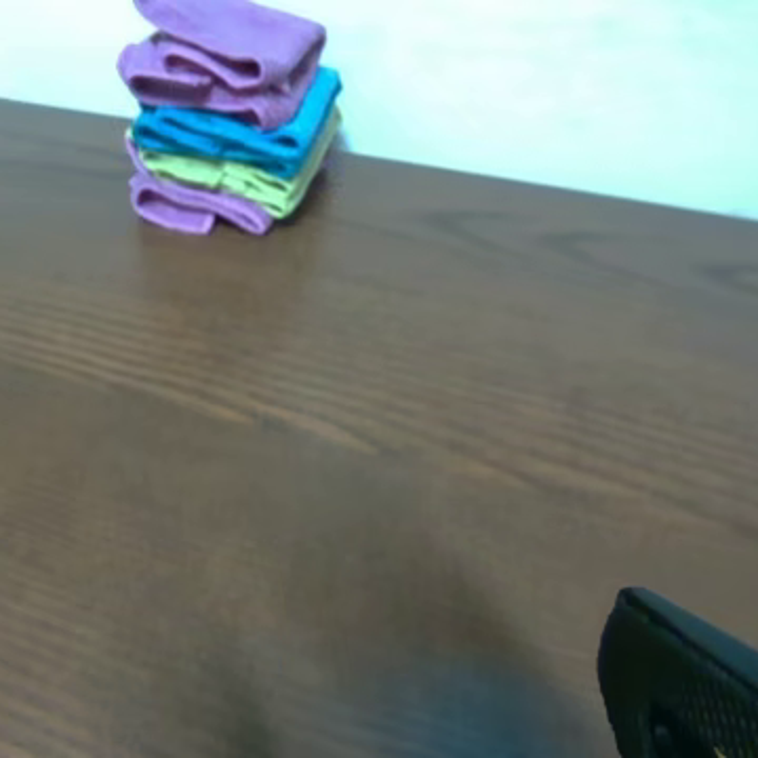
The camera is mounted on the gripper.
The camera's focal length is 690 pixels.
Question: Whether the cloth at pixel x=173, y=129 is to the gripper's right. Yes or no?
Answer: No

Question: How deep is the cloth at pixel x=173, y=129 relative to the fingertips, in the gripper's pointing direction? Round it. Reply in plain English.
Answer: Counting only the direction the gripper points, the cloth at pixel x=173, y=129 is ahead of the jaw tips by 41 cm.

